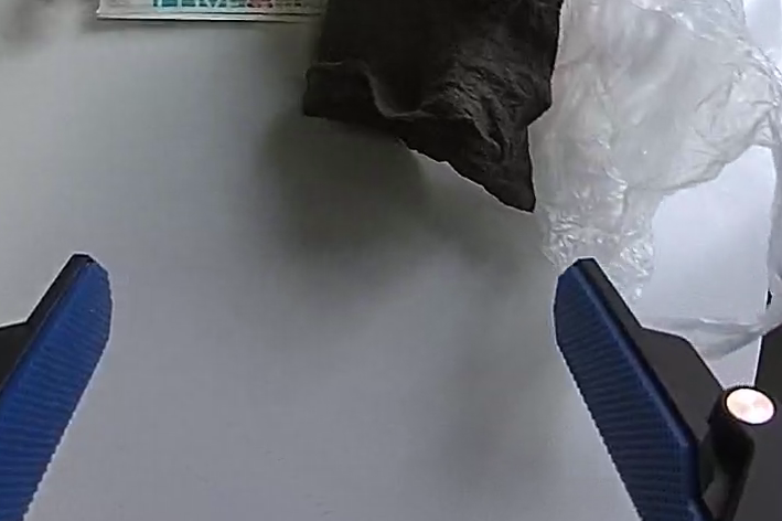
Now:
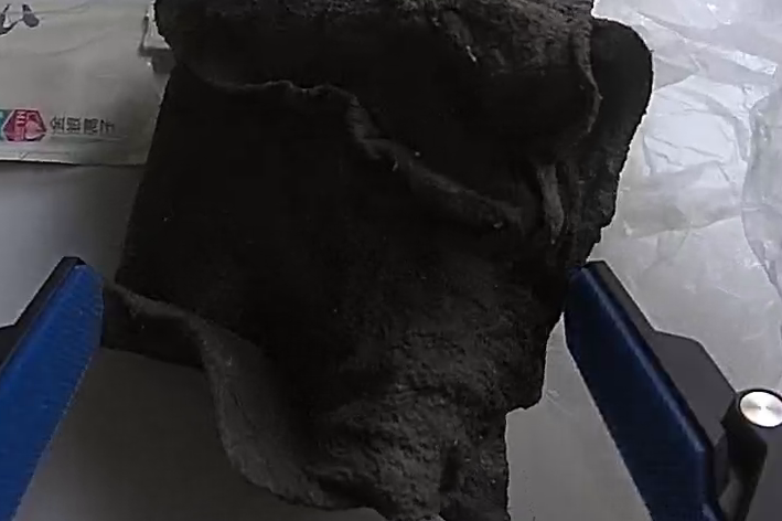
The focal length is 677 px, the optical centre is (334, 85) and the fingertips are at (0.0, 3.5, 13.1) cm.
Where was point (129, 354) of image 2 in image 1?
[320, 120]
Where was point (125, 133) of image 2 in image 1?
[315, 3]
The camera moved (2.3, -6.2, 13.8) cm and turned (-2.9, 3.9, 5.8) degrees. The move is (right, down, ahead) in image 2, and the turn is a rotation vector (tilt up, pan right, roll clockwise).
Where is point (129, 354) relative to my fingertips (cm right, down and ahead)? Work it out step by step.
Match in image 1: (320, 120)
Lens distortion: too large to triangulate
Estimated depth ≈ 14.4 cm
Right of the camera ≈ -4.8 cm
Down from the camera ≈ 6.3 cm
Offset = (right, down, depth) − fingertips = (-4.8, 6.3, 14.4) − (0.0, 3.5, 13.1) = (-4.8, 2.8, 1.3) cm
Between the fingers? no
